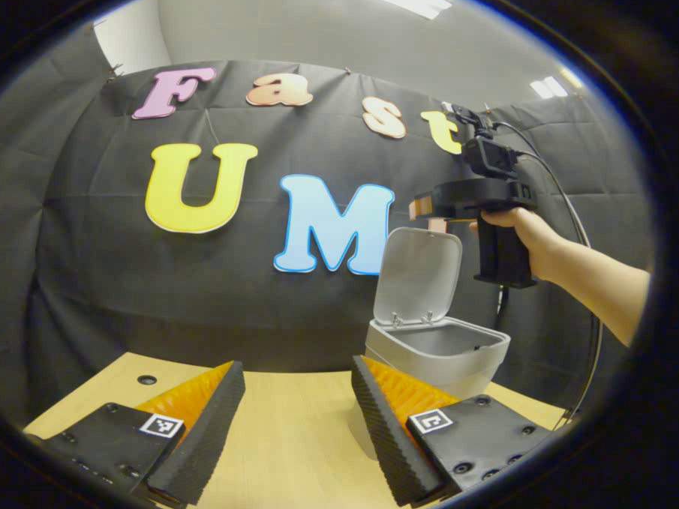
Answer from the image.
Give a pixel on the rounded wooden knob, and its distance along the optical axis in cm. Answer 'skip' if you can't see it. skip
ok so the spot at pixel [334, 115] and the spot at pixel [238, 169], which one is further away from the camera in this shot The farther one is the spot at pixel [334, 115].
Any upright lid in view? yes
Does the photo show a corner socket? no
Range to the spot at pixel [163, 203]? It's roughly 53.0 centimetres from the lens.
